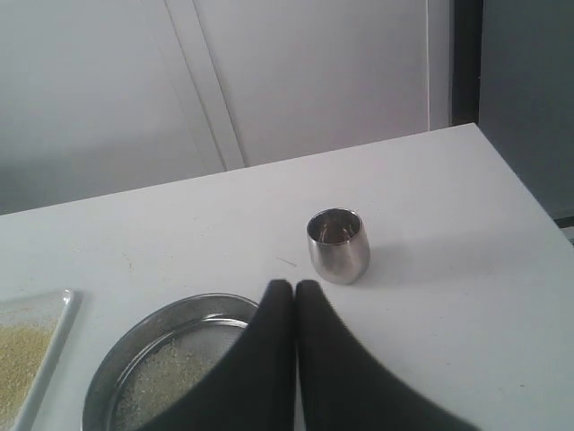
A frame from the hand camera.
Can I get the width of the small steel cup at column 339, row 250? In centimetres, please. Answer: 6.9 centimetres
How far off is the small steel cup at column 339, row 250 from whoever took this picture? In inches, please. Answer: 20.1 inches
